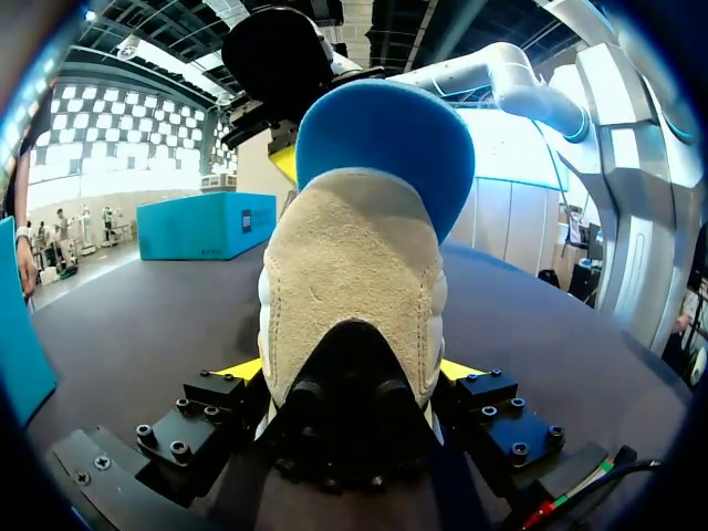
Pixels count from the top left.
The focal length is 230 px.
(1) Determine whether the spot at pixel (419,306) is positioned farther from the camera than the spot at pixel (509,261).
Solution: No.
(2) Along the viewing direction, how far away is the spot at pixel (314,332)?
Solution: 0.072 m.
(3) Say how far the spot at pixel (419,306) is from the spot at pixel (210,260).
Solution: 0.480 m.
